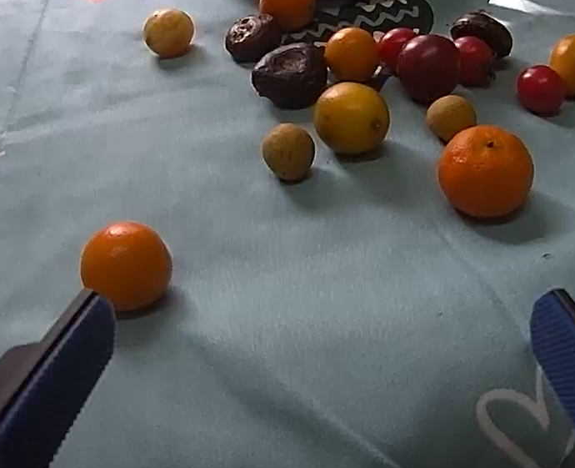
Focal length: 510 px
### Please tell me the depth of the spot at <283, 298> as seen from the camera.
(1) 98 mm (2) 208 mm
(2)

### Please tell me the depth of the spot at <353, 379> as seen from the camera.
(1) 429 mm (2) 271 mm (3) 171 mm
(3)

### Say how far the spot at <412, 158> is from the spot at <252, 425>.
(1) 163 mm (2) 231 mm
(1)

